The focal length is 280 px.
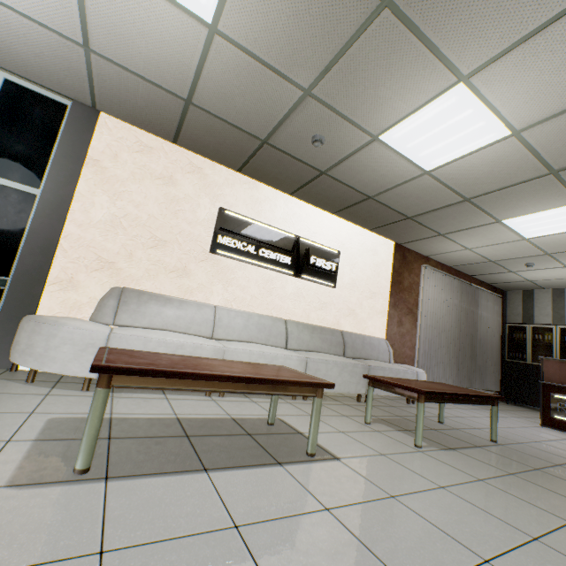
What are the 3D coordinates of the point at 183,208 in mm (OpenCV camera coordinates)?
(-1461, -1098, 4156)

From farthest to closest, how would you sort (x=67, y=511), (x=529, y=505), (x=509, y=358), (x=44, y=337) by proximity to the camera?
(x=509, y=358), (x=44, y=337), (x=529, y=505), (x=67, y=511)

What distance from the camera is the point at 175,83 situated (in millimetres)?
3064

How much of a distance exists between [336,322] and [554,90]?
13.3 feet

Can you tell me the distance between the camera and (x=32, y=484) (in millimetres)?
1271

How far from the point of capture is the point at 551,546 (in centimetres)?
144

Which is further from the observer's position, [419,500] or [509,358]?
[509,358]

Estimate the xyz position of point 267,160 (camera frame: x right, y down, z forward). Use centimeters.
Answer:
(-23, -180, 416)

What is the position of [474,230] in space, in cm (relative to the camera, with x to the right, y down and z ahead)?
(355, -98, 525)

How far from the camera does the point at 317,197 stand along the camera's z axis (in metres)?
5.00

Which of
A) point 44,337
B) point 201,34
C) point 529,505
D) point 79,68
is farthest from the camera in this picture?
point 79,68

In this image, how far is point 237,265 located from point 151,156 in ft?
6.43

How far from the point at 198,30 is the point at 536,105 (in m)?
3.16

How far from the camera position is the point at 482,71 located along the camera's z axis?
95.2 inches

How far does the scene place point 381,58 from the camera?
2451 millimetres

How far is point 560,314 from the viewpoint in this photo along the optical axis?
7.62 meters

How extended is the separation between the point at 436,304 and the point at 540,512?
220 inches

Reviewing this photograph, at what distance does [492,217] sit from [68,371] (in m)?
6.20

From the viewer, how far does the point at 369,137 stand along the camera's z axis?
3383 millimetres

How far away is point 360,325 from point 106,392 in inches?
194

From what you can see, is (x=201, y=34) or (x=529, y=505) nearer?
(x=529, y=505)

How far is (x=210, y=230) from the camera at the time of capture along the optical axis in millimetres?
4336
